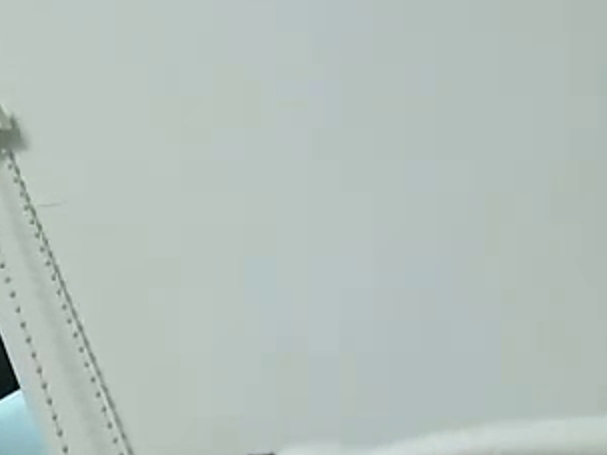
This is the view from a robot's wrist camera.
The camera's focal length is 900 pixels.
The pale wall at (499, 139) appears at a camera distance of 21.4in.
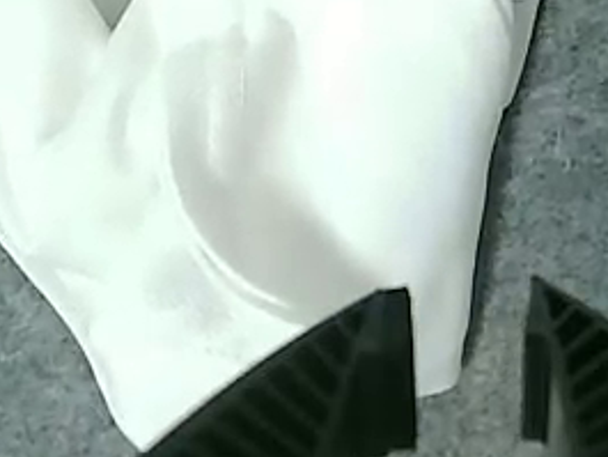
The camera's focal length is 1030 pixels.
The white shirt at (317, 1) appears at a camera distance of 8.1in.
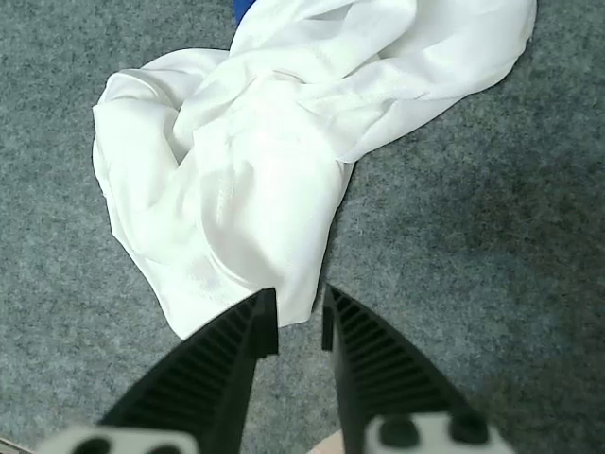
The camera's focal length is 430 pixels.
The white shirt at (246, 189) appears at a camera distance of 8.2in.
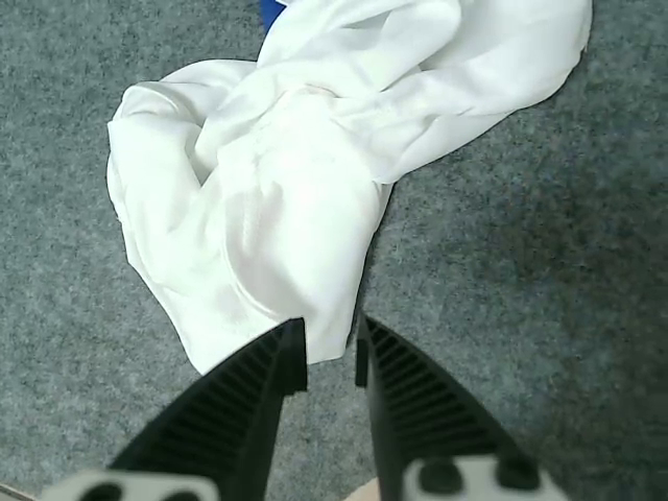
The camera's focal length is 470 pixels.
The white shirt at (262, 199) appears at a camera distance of 8.4in.
